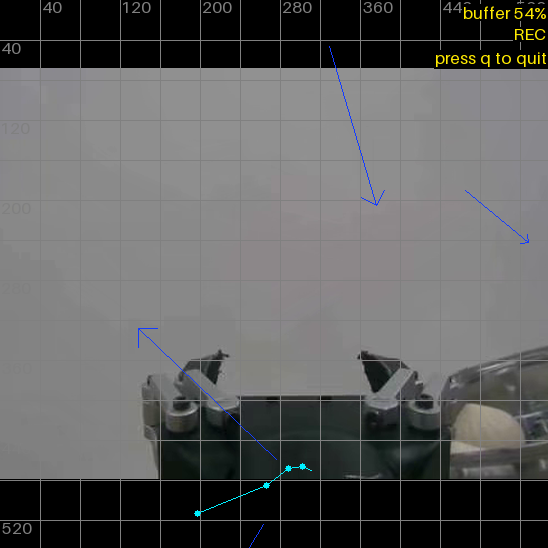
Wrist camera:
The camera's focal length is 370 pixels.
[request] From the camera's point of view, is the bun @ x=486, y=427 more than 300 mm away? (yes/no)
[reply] Yes.
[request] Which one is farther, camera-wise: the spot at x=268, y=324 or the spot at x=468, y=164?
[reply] The spot at x=468, y=164.
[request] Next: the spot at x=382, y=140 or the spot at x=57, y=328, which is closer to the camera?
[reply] The spot at x=57, y=328.
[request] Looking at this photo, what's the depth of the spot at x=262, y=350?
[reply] 634 mm.
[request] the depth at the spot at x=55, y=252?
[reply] 606 mm.
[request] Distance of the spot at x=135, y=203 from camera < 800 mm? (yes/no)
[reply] Yes.
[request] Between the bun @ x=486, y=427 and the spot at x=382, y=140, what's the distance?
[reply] 554 mm.
